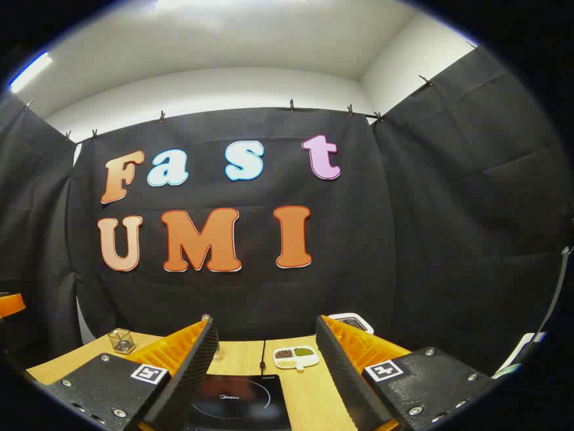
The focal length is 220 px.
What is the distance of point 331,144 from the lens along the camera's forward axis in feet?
3.524

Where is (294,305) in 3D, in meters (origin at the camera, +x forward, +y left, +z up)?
(0.868, -0.045, -0.460)

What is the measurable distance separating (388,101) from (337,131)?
0.784 metres

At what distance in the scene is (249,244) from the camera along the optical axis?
0.899m

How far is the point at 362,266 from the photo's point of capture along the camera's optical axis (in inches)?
36.88

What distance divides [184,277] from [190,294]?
0.309 feet

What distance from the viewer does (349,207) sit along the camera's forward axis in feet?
3.280

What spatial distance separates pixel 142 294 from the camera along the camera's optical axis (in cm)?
76.4

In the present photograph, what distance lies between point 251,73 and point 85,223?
69.44 inches

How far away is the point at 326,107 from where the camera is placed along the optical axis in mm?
1366

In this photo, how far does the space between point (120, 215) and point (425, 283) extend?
154.3 cm

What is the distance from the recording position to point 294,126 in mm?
1083

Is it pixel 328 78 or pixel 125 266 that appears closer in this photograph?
pixel 125 266

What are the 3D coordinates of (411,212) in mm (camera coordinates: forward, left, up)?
(913, -624, 27)

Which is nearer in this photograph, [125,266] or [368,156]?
[125,266]

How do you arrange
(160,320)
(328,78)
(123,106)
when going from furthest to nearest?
(328,78) > (123,106) > (160,320)

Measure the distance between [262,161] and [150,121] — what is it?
2.646ft

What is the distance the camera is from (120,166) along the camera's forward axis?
859 mm

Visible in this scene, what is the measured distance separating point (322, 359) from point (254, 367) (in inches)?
9.45

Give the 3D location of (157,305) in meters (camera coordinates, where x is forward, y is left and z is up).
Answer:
(0.770, 0.611, -0.486)

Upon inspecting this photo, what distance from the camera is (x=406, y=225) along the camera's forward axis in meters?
0.932

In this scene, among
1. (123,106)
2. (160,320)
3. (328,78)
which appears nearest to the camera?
(160,320)

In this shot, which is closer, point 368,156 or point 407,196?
point 407,196
